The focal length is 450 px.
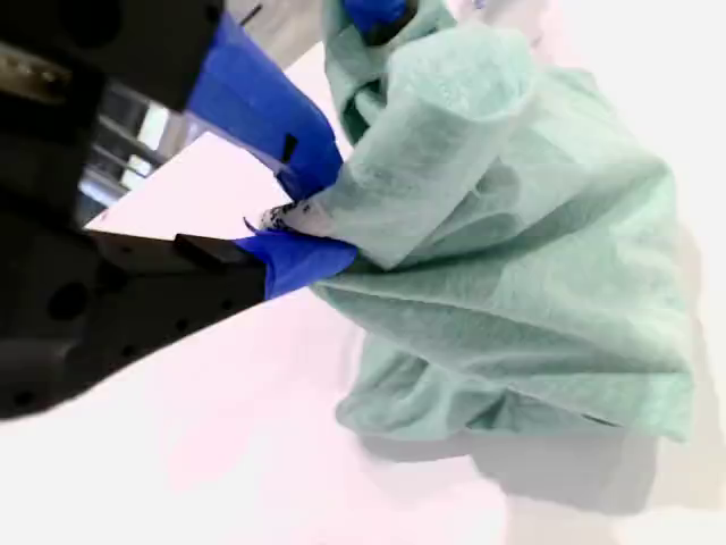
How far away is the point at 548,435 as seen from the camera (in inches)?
5.39

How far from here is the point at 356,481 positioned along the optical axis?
17.7 cm

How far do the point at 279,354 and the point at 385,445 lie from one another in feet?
0.280

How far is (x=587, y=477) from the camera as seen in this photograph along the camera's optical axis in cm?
12.7

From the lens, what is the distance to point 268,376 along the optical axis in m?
0.236

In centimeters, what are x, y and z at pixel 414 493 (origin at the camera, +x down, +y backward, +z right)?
(7.7, -16.0, 1.7)

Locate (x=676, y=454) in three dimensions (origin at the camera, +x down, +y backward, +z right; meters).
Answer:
(0.046, -0.116, 0.082)

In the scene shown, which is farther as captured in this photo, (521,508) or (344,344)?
(344,344)

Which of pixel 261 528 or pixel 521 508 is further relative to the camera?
pixel 261 528

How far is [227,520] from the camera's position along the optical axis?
0.218 m

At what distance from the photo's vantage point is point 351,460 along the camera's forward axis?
0.182 meters

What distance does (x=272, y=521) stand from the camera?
0.199 metres

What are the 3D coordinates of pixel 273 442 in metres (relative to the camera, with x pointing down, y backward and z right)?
(0.079, -0.215, -0.045)

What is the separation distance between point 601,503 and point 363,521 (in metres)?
0.086

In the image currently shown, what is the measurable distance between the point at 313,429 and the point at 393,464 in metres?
0.047

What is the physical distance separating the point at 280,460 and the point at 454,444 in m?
0.092

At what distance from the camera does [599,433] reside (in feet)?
0.422

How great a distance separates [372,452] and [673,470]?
0.101m

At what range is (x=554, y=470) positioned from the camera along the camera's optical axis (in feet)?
0.436

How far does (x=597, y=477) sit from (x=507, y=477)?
0.027 metres
